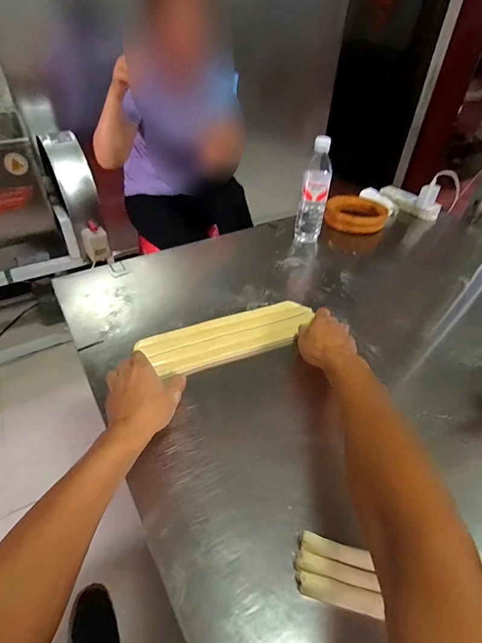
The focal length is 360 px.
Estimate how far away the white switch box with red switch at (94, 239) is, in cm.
141.3
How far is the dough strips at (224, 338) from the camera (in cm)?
63.9
